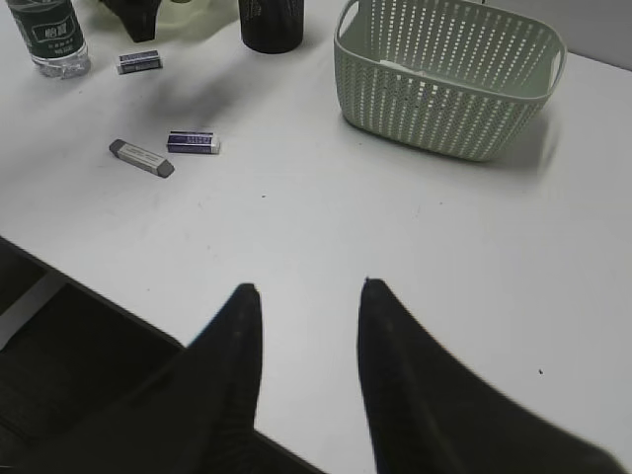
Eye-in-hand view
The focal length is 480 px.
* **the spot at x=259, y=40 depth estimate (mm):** 583
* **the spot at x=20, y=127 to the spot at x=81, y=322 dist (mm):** 809
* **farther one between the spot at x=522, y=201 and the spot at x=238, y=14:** spot at x=238, y=14
